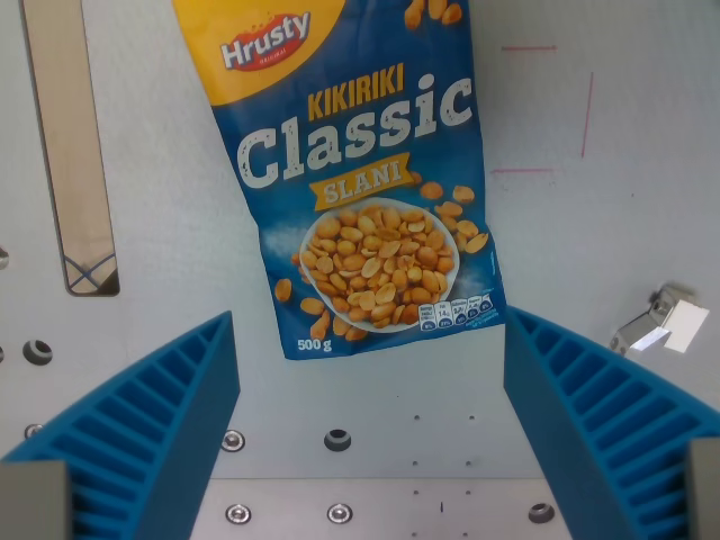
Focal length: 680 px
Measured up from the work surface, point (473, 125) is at 3.0 centimeters.
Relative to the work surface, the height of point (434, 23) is 3.6 centimeters.
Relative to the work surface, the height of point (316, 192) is 3.2 centimeters.
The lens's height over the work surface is 38.0 centimeters.
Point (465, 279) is 2.5 centimeters above the work surface.
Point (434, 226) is 3.1 centimeters above the work surface.
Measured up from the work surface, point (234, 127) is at 3.3 centimeters.
